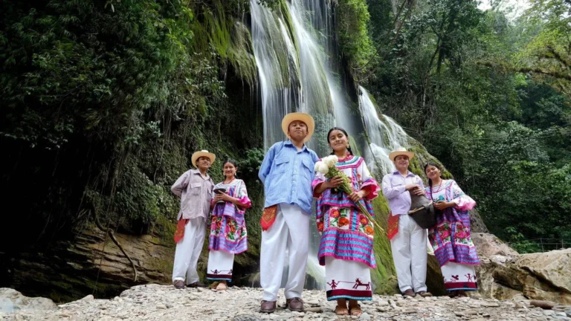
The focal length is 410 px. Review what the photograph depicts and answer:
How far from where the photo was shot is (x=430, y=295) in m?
4.42

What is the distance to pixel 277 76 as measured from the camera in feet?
30.0

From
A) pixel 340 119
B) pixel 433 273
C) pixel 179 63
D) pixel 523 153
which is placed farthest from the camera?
pixel 523 153

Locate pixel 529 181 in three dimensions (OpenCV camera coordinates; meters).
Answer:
(9.64, 0.84, 16.00)

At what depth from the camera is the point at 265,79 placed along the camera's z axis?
29.0 ft

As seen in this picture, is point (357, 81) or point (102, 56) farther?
point (357, 81)

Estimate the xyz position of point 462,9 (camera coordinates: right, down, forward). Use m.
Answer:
(7.48, -6.39, 17.11)

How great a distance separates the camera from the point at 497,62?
53.7ft

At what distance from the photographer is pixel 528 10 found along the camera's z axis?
50.1 feet

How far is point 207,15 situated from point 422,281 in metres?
5.99

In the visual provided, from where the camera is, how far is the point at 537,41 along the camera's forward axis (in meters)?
15.9

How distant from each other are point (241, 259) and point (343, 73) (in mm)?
8928

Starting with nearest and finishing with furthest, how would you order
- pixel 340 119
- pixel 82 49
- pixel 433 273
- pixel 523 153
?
pixel 82 49
pixel 433 273
pixel 340 119
pixel 523 153

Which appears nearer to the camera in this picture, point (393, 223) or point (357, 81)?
point (393, 223)

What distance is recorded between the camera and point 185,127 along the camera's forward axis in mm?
7449

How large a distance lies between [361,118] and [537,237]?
8977mm

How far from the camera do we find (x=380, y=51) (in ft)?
59.9

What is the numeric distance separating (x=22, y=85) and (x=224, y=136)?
4.96m

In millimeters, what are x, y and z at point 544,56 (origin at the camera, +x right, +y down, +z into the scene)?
(8244, -3300, 12898)

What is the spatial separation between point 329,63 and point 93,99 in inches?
416

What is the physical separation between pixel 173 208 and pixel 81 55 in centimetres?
360

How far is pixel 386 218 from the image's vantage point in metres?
8.79

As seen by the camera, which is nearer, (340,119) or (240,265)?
(240,265)
